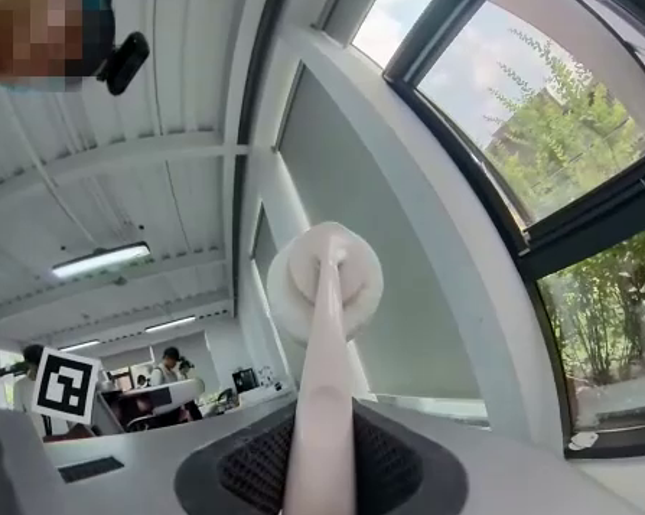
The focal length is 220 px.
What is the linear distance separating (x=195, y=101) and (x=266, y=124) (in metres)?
0.706

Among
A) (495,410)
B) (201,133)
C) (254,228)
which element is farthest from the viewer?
(254,228)

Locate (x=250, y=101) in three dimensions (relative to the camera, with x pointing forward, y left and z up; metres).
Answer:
(1.714, 0.613, 1.377)

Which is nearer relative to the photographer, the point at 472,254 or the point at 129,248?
the point at 472,254

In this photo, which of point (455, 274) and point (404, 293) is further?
point (404, 293)

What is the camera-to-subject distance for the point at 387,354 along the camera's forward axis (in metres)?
1.021

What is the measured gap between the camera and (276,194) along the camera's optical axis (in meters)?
1.700

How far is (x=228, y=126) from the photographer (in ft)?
5.602

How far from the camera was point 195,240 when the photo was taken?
10.710ft

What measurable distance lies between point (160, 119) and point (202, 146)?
1.553 ft

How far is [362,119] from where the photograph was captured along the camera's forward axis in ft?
2.273

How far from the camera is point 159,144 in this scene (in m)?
1.652

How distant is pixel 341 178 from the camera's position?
1172mm

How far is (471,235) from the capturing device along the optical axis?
493 mm

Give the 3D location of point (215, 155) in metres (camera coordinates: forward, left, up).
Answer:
(1.910, 0.992, 0.991)

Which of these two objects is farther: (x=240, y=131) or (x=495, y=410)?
(x=240, y=131)

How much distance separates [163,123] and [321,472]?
8.193ft

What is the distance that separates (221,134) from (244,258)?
2.180 metres

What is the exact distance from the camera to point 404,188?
1.974ft

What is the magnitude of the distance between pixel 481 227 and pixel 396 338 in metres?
0.633

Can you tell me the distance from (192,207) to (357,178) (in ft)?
8.087

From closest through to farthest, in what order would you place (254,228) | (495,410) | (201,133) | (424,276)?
(495,410), (424,276), (201,133), (254,228)

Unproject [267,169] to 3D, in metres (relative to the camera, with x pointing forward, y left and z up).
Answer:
(1.774, 0.448, 0.737)
